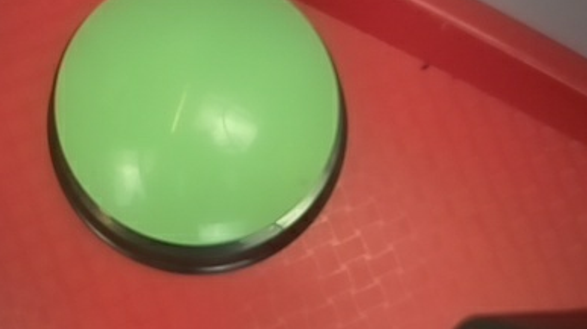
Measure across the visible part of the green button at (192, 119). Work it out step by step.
Physical size ≈ 7.1 cm
Edge pixels: (50, 119), (343, 119)
Apparent size = 343 - 50 = 293 px
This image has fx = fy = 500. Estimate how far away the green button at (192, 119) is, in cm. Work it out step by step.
Distance = focal length · physical size / apparent size = 500 · 7.1 / 293 = 12.1 cm
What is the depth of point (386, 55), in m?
0.160
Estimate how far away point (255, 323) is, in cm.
15.3
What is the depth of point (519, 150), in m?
0.163
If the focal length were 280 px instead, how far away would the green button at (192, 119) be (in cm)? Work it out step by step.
Distance = focal length · physical size / apparent size = 280 · 7.1 / 293 = 6.8 cm
